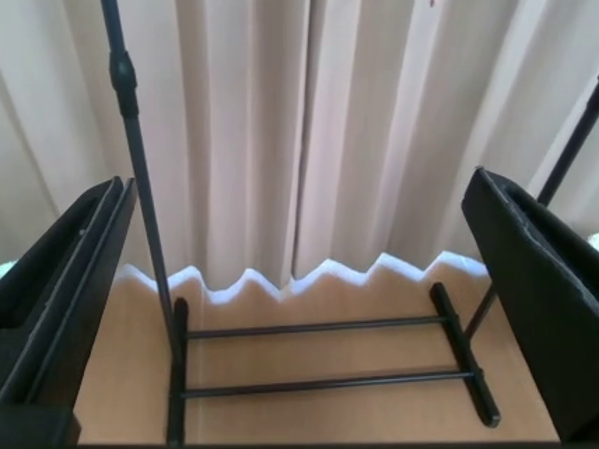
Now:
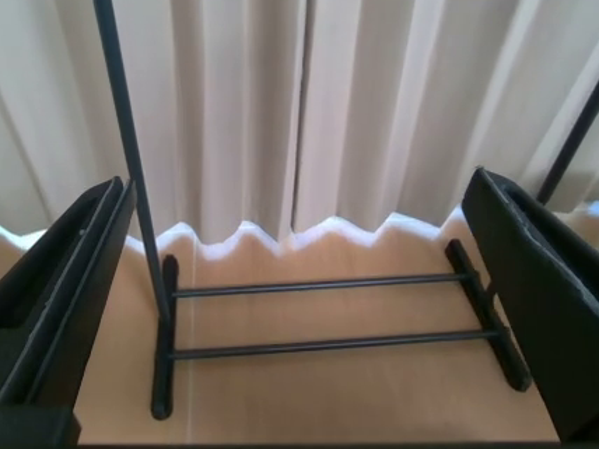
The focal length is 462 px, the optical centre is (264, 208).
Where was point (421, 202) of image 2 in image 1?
[409, 243]
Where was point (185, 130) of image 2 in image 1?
[195, 194]
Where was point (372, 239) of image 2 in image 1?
[364, 281]
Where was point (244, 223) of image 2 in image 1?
[247, 270]
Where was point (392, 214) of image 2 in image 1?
[382, 255]
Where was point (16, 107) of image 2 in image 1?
[46, 178]
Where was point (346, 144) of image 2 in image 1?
[340, 202]
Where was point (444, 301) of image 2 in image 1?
[427, 342]
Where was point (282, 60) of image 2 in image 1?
[282, 141]
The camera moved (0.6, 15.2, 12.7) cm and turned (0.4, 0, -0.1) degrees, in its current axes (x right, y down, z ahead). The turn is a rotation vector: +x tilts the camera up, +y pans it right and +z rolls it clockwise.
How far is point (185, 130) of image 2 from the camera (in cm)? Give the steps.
Match in image 1: (195, 194)
Lens distortion: small
Corrected for the turn = (195, 194) rotated by (-0.4, 0, 0.1) degrees = (195, 197)
Parallax in y = 197 - 130 = 67 px
Pixels from centre = 197 - 208 = -11 px
Depth = (focal length * move down - pixels from centre * move ahead) / parallax = (462 * 15.2 - (-11) * 12.7) / 67 = (7022.4 - (-139.7)) / 67 = 7162.1 / 67 = 106.9 cm
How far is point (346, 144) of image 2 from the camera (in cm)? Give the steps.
Match in image 1: (340, 202)
Lens distortion: small
Corrected for the turn = (340, 202) rotated by (-0.4, 0, 0.1) degrees = (340, 205)
Parallax in y = 205 - 144 = 61 px
Pixels from centre = 205 - 208 = -3 px
Depth = (focal length * move down - pixels from centre * move ahead) / parallax = (462 * 15.2 - (-3) * 12.7) / 61 = (7022.4 - (-38.1)) / 61 = 7060.5 / 61 = 115.7 cm
